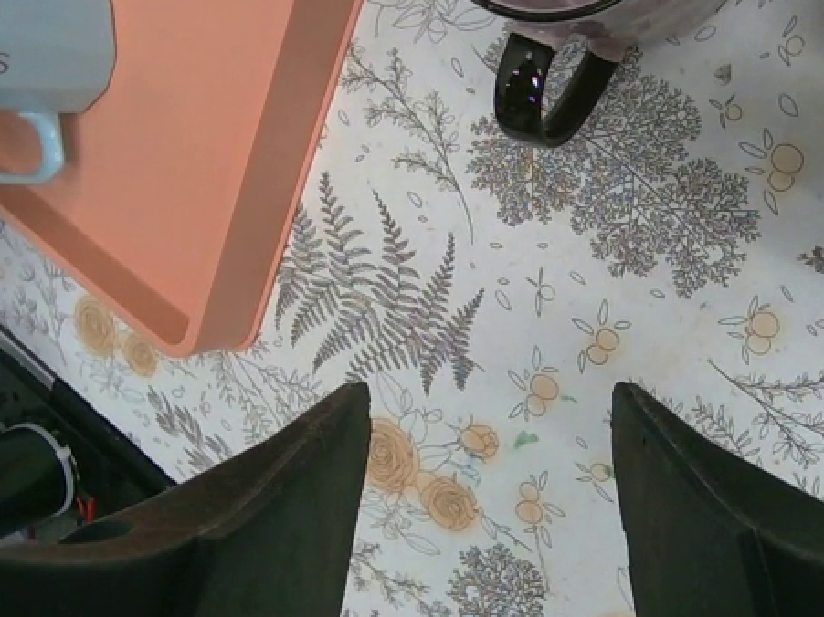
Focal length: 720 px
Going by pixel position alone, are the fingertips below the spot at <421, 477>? no
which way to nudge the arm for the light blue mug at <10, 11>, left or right left
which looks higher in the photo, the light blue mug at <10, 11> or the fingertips the light blue mug at <10, 11>
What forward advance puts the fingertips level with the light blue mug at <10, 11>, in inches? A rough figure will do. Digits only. 9
